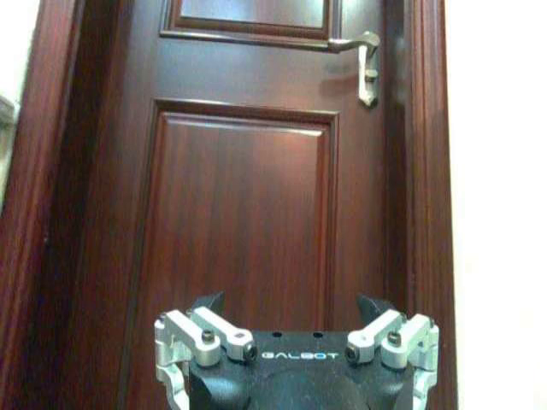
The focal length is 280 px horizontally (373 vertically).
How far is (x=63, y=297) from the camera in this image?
54.3 cm

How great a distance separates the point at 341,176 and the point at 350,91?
15.7 cm

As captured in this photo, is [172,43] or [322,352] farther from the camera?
[172,43]

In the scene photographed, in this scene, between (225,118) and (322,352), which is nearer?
(322,352)

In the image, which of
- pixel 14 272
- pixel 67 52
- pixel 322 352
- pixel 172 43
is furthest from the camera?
pixel 172 43

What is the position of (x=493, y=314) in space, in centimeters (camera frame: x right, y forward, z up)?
(38.5, 49.2, -14.4)

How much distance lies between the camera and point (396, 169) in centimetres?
57.6

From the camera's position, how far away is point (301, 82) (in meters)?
0.653

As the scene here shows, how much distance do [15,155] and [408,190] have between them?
0.729 m

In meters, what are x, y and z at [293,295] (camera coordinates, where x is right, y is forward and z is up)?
(0.033, 0.588, -0.141)

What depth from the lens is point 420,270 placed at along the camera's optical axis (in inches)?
19.32

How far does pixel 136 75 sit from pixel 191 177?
0.231 metres

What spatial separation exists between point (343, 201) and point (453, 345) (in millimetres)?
283

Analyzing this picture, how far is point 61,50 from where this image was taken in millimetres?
535

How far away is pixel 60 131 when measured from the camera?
52.3 cm

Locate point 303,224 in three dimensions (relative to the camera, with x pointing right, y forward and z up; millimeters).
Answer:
(57, 609, -27)

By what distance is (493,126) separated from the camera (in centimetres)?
54.4

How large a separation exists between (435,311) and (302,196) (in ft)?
0.986

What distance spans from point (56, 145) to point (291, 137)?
18.33 inches

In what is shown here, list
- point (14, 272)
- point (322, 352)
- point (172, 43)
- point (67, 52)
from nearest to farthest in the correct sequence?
point (322, 352)
point (14, 272)
point (67, 52)
point (172, 43)

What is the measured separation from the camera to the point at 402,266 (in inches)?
20.51

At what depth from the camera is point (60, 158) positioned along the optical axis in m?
0.521

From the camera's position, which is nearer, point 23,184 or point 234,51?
point 23,184
